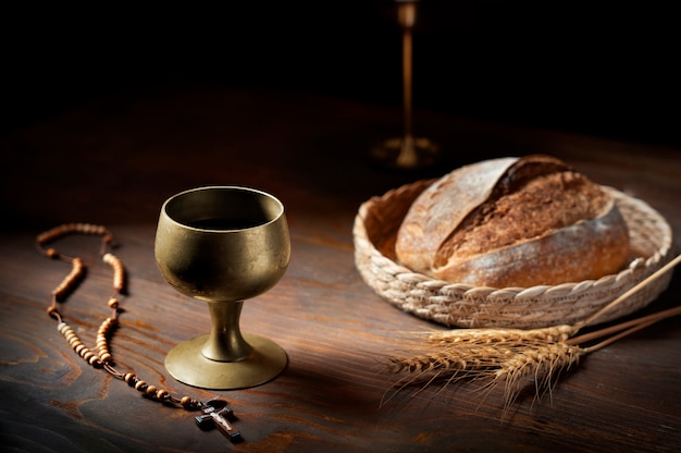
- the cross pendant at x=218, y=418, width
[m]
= 0.021
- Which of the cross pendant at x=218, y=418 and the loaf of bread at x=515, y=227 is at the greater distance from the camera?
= loaf of bread
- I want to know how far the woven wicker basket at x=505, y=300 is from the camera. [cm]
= 98.4
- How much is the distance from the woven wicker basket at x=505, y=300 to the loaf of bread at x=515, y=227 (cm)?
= 7.0
